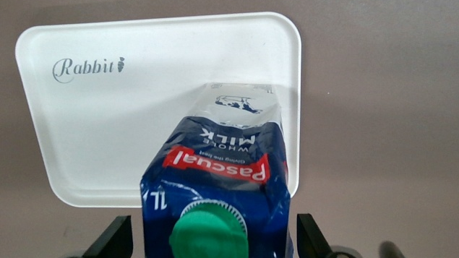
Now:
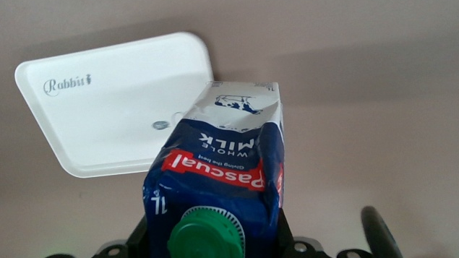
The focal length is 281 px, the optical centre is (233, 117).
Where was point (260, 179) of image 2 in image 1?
moved
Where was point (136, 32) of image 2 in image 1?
[205, 7]
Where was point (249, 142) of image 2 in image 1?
moved
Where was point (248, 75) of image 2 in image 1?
[346, 87]
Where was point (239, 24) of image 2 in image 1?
[351, 14]
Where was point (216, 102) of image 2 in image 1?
moved
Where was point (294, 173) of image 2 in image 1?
[378, 234]
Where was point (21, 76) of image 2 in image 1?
[25, 48]
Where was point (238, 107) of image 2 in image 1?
moved
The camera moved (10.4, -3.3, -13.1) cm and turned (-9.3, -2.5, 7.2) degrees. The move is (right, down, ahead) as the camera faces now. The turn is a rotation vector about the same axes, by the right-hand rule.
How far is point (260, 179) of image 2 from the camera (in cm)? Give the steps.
Match in image 1: it moved, so can't triangulate
Depth ≈ 13.4 cm
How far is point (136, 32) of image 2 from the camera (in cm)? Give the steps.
Match in image 1: (205, 7)
Lens distortion: small
Corrected for the turn = (205, 7) rotated by (9.3, 2.5, -7.2) degrees = (198, -45)
Disparity in y = -45 - 32 = -77 px
Pixels from centre = -45 - 117 = -162 px
Depth = (focal length · move down - pixels from centre · move ahead) / disparity = (281 · (-3.3) - (-162) · (-13.1)) / (-77) = (-927.3 - 2122.2) / (-77) = -3049.5 / (-77) = 39.6 cm
